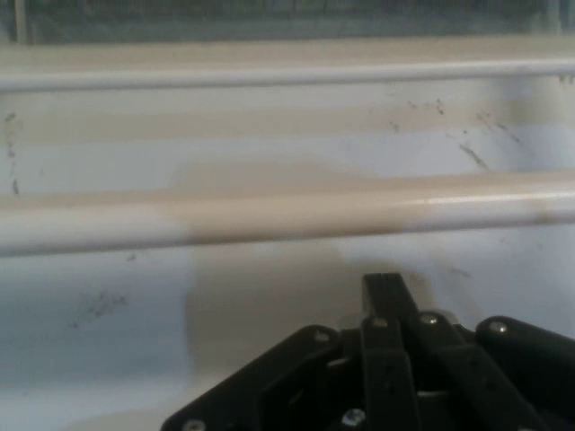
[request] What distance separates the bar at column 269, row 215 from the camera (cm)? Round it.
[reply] about 17 centimeters
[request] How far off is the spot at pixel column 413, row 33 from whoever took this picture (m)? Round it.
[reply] about 0.40 meters
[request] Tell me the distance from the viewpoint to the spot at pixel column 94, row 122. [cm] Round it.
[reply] about 35 centimeters
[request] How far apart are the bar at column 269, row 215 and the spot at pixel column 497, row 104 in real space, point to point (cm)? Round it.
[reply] about 26 centimeters
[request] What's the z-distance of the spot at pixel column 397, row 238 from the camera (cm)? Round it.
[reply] about 31 centimeters
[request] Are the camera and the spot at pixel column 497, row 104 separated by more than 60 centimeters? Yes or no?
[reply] no
